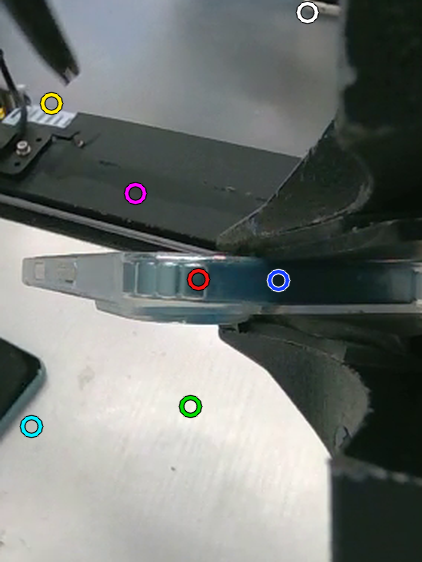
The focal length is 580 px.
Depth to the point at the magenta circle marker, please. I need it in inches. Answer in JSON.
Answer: {"estimate_in": 20.4}
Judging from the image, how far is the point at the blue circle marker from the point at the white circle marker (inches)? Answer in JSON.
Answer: {"estimate_in": 28.7}
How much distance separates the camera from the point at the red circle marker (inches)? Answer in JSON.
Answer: {"estimate_in": 4.4}
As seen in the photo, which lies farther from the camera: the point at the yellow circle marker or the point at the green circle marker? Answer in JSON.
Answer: {"estimate": "point at the yellow circle marker"}
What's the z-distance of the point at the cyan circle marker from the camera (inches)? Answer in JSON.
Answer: {"estimate_in": 14.7}
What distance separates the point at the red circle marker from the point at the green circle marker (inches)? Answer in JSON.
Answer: {"estimate_in": 11.2}
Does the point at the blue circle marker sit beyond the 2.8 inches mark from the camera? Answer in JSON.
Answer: {"estimate": true}
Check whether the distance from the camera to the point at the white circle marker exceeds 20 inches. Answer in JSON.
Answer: {"estimate": true}
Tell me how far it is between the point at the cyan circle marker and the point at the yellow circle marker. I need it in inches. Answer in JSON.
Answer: {"estimate_in": 14.9}
